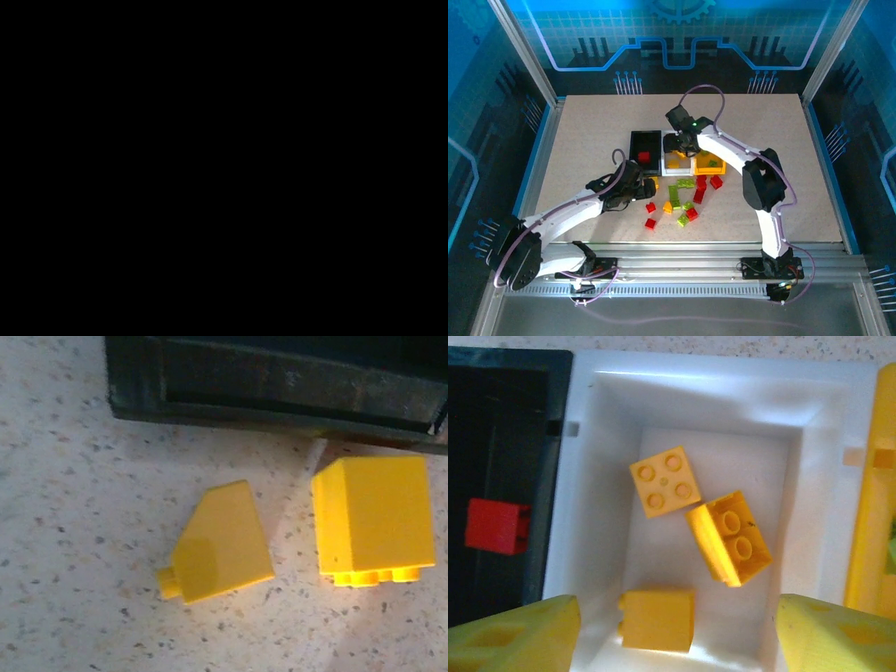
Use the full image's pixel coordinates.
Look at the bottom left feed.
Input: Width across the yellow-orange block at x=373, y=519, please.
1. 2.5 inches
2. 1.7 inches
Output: 2. 1.7 inches
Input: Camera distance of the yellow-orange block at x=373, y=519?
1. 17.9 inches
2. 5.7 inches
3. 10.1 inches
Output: 2. 5.7 inches
